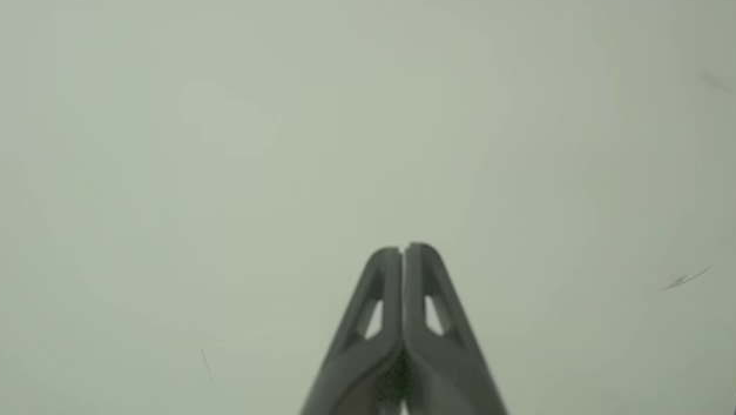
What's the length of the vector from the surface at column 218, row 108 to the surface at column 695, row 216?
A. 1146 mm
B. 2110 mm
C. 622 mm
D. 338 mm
C. 622 mm
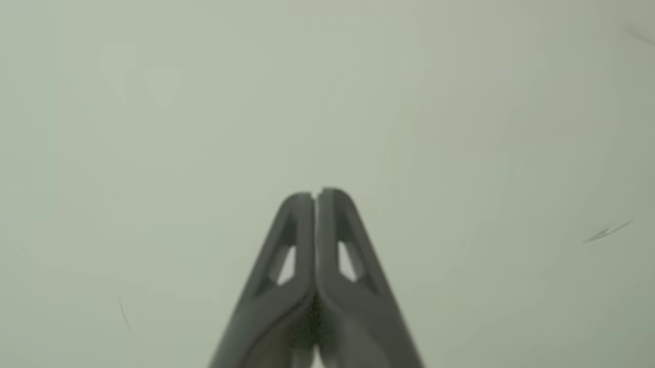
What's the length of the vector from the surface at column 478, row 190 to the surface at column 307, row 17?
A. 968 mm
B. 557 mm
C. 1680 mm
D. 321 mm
D. 321 mm
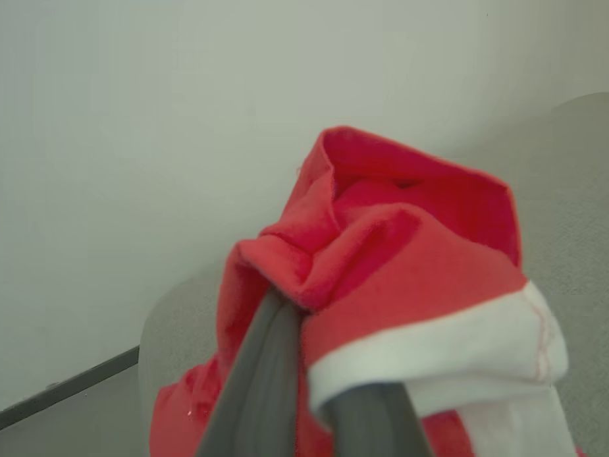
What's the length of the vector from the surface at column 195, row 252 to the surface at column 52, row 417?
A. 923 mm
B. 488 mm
B. 488 mm
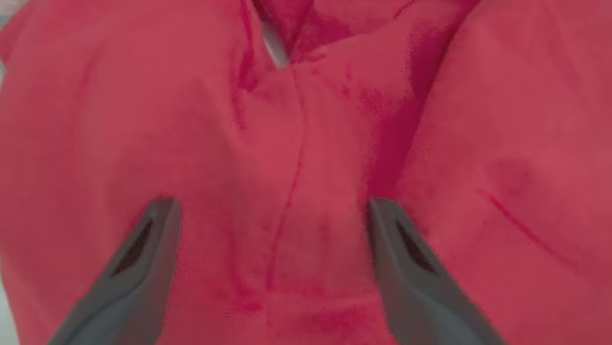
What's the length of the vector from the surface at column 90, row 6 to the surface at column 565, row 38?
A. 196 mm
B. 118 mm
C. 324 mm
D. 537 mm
B. 118 mm
